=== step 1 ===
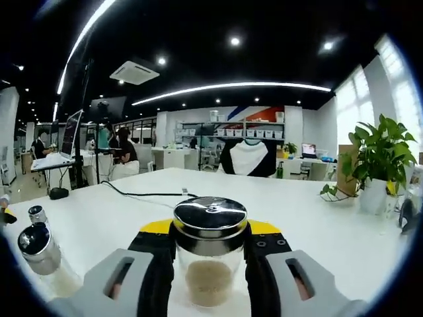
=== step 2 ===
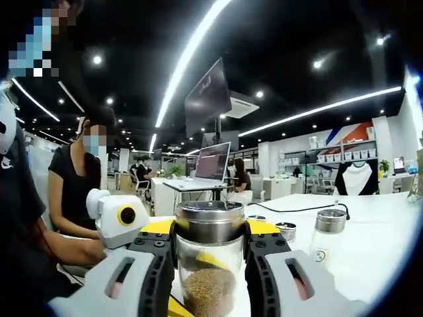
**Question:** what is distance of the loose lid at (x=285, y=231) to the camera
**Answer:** 18.4 centimetres

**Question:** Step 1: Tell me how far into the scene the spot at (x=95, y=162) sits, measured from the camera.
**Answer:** 143.5 centimetres

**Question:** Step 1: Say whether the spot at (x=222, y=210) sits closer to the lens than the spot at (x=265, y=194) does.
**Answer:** Yes

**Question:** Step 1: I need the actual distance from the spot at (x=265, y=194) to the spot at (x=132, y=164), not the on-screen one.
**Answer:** 201.5 centimetres

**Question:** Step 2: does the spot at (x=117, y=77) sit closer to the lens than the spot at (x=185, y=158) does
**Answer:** Yes

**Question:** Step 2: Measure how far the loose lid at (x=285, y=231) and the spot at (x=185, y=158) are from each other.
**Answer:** 544.3 centimetres

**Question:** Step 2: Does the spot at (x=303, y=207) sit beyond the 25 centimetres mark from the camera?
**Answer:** Yes

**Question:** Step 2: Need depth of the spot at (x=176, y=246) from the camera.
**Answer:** 8.9 centimetres

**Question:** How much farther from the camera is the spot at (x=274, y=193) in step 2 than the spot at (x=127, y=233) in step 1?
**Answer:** 292.9 centimetres

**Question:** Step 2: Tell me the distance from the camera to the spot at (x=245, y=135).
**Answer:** 540.9 centimetres

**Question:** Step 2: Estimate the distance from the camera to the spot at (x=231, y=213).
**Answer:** 8.6 centimetres

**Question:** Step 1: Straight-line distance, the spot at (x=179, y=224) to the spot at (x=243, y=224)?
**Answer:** 4.3 centimetres

